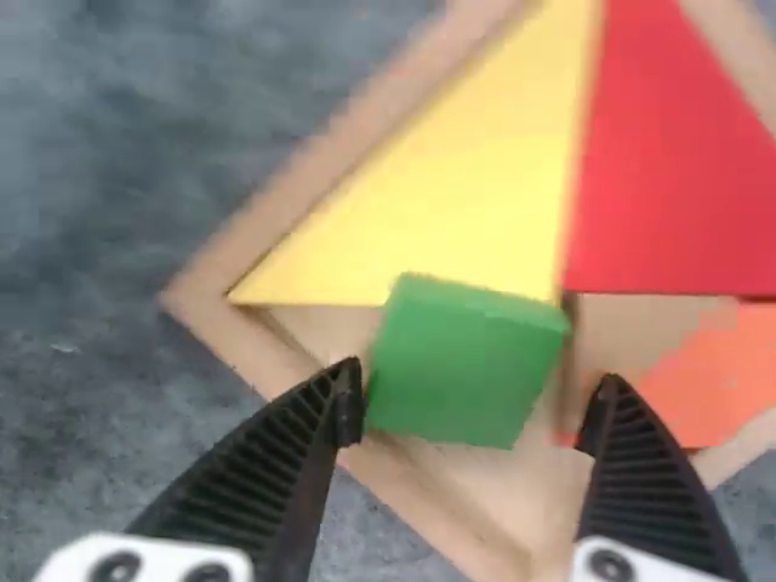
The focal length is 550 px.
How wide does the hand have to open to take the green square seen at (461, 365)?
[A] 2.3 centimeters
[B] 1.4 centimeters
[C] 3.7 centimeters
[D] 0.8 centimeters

C

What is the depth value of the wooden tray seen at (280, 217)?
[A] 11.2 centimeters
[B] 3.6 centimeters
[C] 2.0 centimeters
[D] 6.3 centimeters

A

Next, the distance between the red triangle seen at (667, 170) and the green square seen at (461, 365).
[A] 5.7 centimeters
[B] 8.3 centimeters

A

